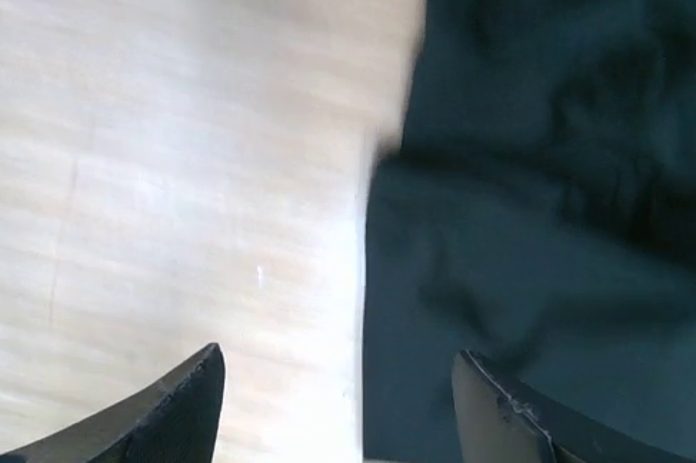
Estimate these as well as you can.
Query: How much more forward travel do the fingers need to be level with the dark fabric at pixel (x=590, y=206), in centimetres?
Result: Around 11.1 centimetres.
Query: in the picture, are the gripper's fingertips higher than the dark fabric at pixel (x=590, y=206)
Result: No.
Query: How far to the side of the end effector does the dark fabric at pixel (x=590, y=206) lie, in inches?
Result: 4.4 inches right.
